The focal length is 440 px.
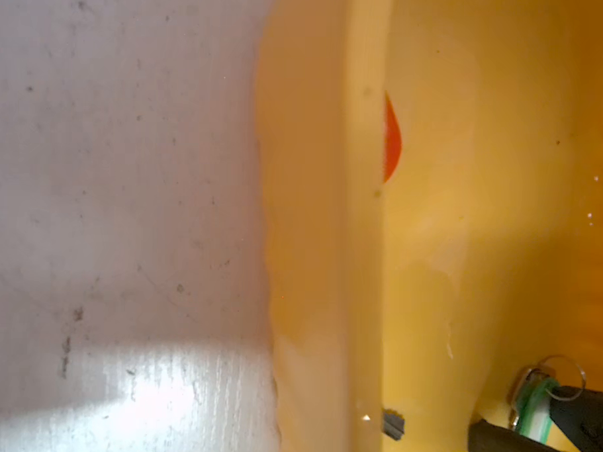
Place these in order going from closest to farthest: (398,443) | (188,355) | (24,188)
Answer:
(24,188), (188,355), (398,443)

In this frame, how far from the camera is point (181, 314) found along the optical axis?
0.117m

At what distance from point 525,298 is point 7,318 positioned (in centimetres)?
17.8

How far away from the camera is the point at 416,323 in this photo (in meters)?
0.156

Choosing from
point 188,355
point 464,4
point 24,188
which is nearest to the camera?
point 24,188

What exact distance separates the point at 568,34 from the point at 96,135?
15.5 cm

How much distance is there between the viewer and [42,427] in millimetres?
104

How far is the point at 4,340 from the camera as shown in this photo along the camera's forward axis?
0.097 metres

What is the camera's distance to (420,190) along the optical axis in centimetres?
14.6

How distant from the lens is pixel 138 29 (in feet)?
0.335

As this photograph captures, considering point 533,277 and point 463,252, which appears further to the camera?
point 533,277

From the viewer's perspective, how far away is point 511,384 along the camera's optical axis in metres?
0.190

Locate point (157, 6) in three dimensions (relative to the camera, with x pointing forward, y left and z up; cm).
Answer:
(10.3, 3.3, 4.5)

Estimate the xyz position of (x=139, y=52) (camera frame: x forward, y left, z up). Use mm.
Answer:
(103, 37, 36)

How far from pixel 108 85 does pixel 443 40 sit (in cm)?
9.5

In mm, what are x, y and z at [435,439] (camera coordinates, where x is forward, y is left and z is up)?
(172, -52, -79)

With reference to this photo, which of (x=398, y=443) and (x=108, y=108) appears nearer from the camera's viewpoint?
(x=108, y=108)

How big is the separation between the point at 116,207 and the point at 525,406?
0.183m

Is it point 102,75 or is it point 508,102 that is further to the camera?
point 508,102

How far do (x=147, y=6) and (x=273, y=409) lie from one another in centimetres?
10.9

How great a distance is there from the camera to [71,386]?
4.17 inches

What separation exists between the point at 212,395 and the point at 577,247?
15.7 cm

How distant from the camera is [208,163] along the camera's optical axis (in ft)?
0.375
